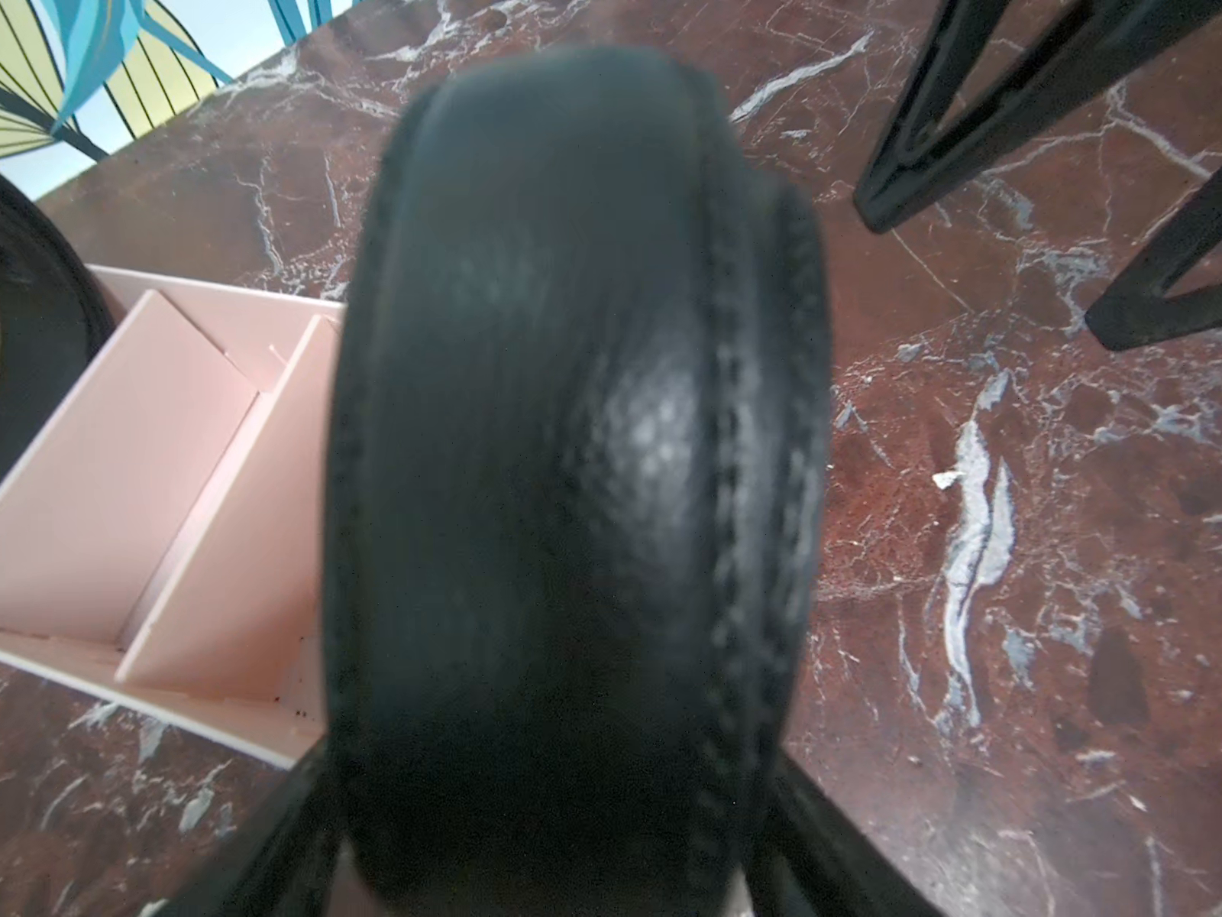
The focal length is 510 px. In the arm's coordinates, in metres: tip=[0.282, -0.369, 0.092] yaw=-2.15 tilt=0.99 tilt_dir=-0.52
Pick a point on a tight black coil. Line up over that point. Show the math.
Tight black coil: pixel (24, 261)
Where the gripper would land: (567, 759)
Error right in the image ~ -0.181 m
Error up in the image ~ 0.142 m
Image right, in the arm's axes = (cos(yaw), sin(yaw)) = (cos(-2.15), sin(-2.15)) = (-0.547, -0.837)
Image up, in the arm's axes = (-sin(yaw), cos(yaw)) = (0.837, -0.547)
Move = error right * image right + error up * image up = -0.181 * (-0.547, -0.837) + 0.142 * (0.837, -0.547) = (0.218, 0.074) m
New position = tip + move = (0.282, -0.369) + (0.218, 0.074) = (0.500, -0.295) m
Distance to move = sqrt(0.218**2 + 0.074**2) = 0.230 m
Lined up to begin with (within 0.02 m)? 0.230 >= 0.02, so no
